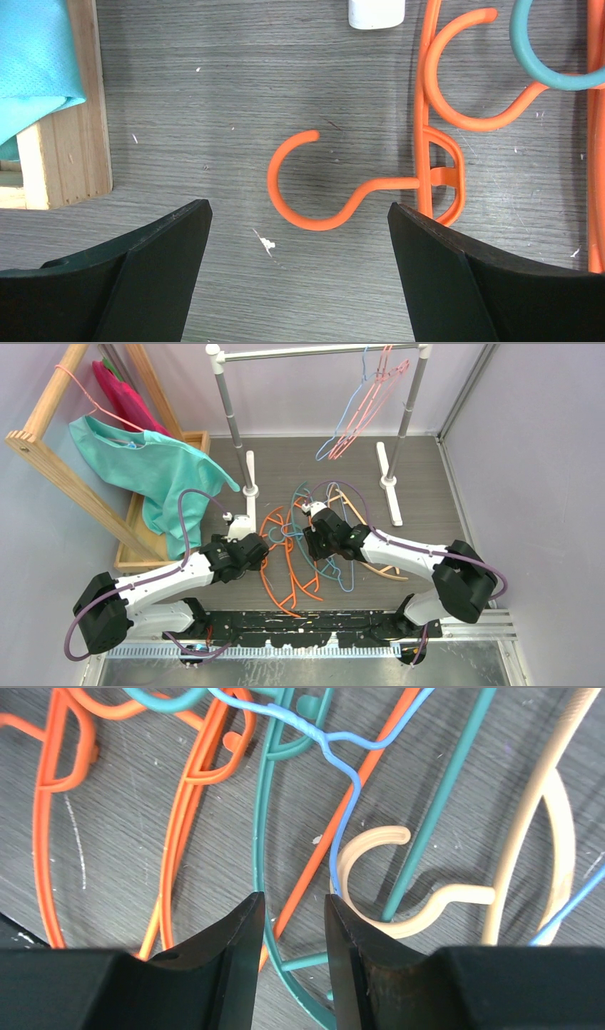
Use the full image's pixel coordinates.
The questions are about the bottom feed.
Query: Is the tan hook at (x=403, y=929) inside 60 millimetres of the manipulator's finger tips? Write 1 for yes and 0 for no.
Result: 0
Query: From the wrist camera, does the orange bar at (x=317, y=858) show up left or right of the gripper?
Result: right
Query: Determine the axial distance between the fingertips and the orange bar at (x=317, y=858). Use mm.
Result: 41
